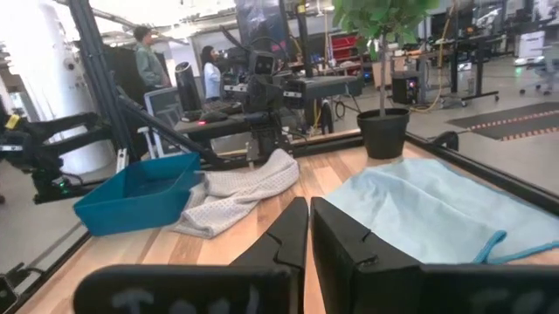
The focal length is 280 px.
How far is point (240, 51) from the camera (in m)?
0.62
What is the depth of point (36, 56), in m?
3.33
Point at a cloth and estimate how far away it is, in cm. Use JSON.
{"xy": [225, 200], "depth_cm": 52.2}
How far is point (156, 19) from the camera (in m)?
3.70
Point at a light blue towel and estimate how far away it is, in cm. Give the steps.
Location: (451, 221)
Endpoints: (355, 176), (524, 256)
Size in the image = √((524 − 355)² + (256 − 176)²) = 187 px
True size ≈ 26.6 cm
Depth = focal length × true size / size in the image = 280 × 26.6 / 187 = 39.8 cm
